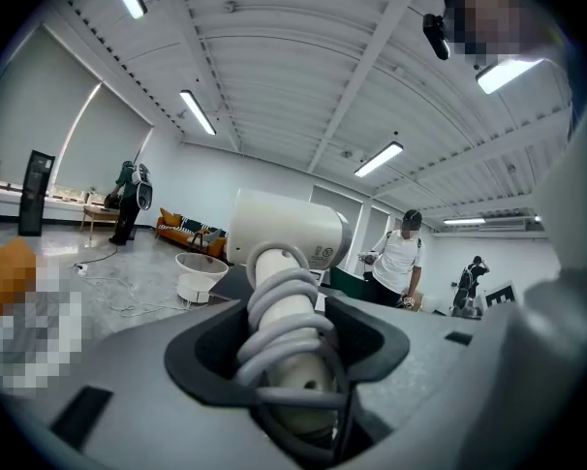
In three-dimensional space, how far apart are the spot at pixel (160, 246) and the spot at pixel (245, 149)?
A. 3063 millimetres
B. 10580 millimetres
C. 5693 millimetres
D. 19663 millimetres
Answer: A
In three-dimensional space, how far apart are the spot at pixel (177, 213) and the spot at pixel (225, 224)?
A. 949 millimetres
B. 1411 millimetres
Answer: B
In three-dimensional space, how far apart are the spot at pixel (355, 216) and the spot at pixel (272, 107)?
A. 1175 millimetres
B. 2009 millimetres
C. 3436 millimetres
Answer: C
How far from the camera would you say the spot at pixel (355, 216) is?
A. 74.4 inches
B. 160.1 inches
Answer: B
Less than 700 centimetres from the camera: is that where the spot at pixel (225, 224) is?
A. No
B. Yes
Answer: B
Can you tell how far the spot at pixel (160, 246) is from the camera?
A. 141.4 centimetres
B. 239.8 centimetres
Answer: B
